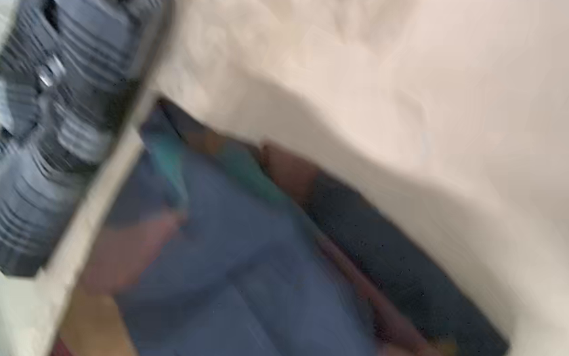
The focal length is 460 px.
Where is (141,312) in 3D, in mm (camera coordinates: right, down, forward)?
(-64, 56, 202)

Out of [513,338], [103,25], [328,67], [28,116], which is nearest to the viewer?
[513,338]

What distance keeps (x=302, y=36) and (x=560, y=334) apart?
0.174m

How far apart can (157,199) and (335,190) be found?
3.33 inches

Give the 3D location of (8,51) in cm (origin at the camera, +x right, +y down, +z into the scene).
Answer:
(-29.0, -12.4, 48.3)

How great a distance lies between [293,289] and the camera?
6.38 inches

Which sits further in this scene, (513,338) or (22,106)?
(22,106)

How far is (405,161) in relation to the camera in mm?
192

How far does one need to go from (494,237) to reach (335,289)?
0.197ft

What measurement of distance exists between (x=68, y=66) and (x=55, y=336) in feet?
0.659

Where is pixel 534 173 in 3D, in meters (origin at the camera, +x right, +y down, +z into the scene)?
(0.086, -0.001, 0.157)

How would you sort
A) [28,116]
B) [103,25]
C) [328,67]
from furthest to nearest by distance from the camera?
1. [28,116]
2. [103,25]
3. [328,67]

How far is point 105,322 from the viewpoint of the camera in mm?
213

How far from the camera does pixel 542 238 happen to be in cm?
15.2

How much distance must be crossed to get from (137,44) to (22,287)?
0.293m

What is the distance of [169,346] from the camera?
186mm

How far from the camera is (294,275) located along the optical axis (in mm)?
164

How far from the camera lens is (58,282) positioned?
0.405 metres

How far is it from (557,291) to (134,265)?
17.2 cm

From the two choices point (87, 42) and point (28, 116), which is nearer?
point (87, 42)

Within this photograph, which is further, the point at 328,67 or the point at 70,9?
the point at 70,9

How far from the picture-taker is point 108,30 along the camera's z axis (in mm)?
318

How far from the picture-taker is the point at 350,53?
8.74 inches
